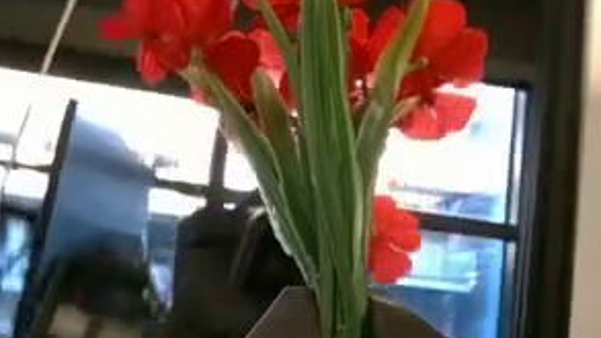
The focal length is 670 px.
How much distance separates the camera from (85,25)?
2.752 metres

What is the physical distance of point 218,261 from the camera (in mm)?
331

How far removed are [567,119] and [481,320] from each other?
2.740 m

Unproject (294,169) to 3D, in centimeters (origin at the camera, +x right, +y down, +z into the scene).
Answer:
(-0.1, 0.0, 12.1)

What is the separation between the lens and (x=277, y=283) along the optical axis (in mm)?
336

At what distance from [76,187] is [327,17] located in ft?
2.865

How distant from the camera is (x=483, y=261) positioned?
3111mm

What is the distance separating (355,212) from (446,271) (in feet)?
10.162

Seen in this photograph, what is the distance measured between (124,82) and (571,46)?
245.4 cm

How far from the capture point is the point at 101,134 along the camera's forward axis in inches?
39.42

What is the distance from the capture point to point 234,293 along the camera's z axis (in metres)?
0.323

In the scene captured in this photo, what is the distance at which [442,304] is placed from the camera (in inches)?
122.24

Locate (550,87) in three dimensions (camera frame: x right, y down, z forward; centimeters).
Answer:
(19.9, -6.5, 53.9)

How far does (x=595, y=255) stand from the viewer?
98.49 inches

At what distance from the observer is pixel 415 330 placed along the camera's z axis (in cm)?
8.5

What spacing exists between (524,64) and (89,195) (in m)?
2.274

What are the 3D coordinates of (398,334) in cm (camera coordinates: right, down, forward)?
(1.2, 2.1, 8.3)
